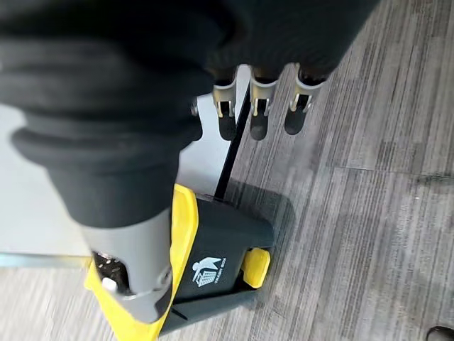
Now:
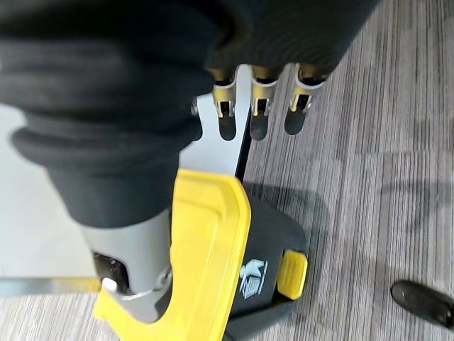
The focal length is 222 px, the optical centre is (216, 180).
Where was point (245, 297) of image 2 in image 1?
[200, 285]
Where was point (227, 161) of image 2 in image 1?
[214, 160]
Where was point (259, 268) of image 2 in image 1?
[214, 263]
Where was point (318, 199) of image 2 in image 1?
[289, 203]
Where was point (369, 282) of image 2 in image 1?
[318, 282]
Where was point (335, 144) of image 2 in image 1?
[310, 154]
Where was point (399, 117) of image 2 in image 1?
[370, 135]
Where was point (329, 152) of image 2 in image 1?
[304, 161]
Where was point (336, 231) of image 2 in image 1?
[299, 234]
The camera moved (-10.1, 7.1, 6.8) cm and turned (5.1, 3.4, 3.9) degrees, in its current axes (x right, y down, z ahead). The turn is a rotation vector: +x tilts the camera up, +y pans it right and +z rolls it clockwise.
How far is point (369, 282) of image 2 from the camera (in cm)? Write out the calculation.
In image 1: (318, 282)
Lens distortion: small
Corrected for the turn = (318, 282) rotated by (-5.1, -3.4, -3.9) degrees = (314, 297)
Shift in x = 314 - 369 = -55 px
Pixels from centre = 314 - 216 = 98 px
Depth = (focal length * move right - pixels from centre * move ahead) / shift = (222 * (-10.1) - 98 * 6.8) / (-55) = (-2242.2 - 666.4) / (-55) = -2908.6 / (-55) = 52.9 cm
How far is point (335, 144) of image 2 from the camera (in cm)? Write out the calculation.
In image 1: (310, 154)
Lens distortion: small
Corrected for the turn = (310, 154) rotated by (-5.1, -3.4, -3.9) degrees = (293, 169)
Shift in x = 293 - 335 = -42 px
Pixels from centre = 293 - 216 = 77 px
Depth = (focal length * move right - pixels from centre * move ahead) / shift = (222 * (-10.1) - 77 * 6.8) / (-42) = (-2242.2 - 523.6) / (-42) = -2765.8 / (-42) = 65.9 cm
